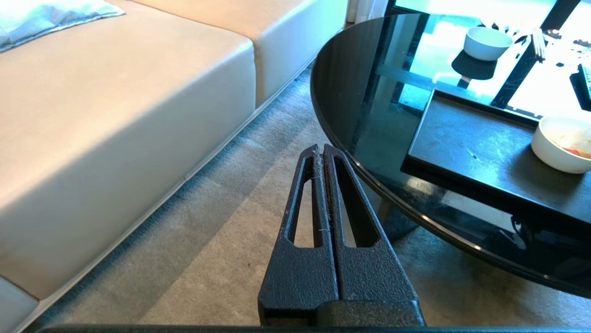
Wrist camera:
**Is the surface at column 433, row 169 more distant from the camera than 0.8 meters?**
Nope

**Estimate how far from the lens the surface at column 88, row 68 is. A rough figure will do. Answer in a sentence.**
Measured from the camera, the surface at column 88, row 68 is 0.71 meters away.

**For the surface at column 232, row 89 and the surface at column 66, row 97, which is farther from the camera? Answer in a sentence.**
Seen from the camera, of the surface at column 232, row 89 and the surface at column 66, row 97 the further one is the surface at column 232, row 89.

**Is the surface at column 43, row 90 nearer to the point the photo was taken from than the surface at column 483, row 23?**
Yep

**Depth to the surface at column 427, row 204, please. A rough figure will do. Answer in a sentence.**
In this image, the depth of the surface at column 427, row 204 is roughly 0.48 meters.

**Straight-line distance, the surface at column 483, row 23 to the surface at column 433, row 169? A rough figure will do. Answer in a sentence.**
The direct distance between the surface at column 483, row 23 and the surface at column 433, row 169 works out to 0.79 meters.

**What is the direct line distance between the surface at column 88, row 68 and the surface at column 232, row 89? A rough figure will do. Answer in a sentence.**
Measured point to point, the surface at column 88, row 68 and the surface at column 232, row 89 are 0.37 meters apart.

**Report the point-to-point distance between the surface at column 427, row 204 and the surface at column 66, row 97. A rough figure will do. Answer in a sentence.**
A string stretched from the surface at column 427, row 204 to the surface at column 66, row 97 would measure 0.74 meters.

